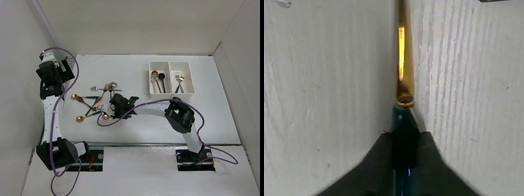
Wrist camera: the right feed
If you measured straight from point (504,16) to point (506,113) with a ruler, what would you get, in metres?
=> 0.045m.
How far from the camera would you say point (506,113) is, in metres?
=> 0.153m.
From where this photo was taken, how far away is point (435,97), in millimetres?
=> 147mm.
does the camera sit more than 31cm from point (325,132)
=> No.
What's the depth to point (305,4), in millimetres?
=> 127mm.
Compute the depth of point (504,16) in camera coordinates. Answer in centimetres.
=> 13.5cm.
